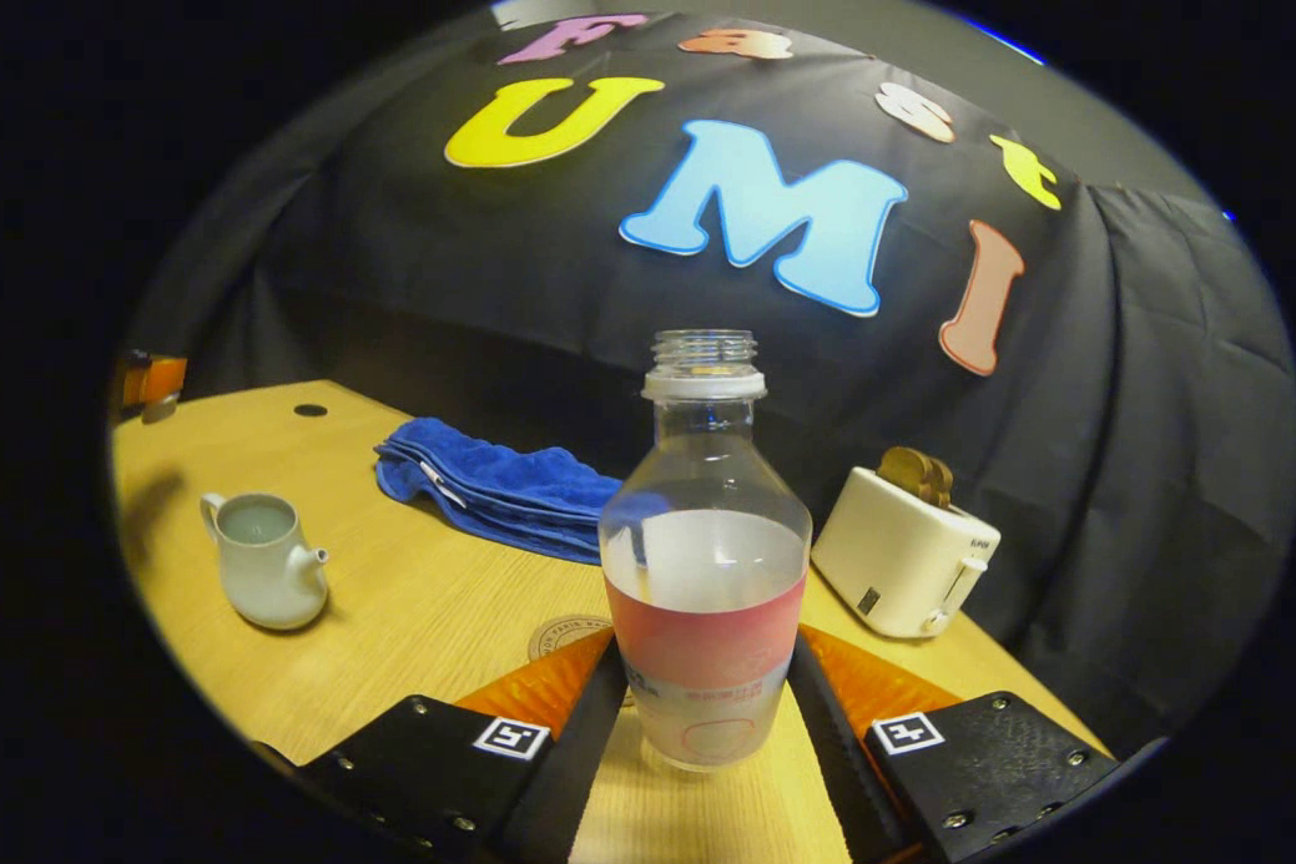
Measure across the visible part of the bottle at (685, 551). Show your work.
True span ≈ 5.1 cm
Edge pixels: (601, 551), (807, 551)
Apparent span = 807 - 601 = 206 px
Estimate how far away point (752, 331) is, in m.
0.496
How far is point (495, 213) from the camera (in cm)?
43.1
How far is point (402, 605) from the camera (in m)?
0.194
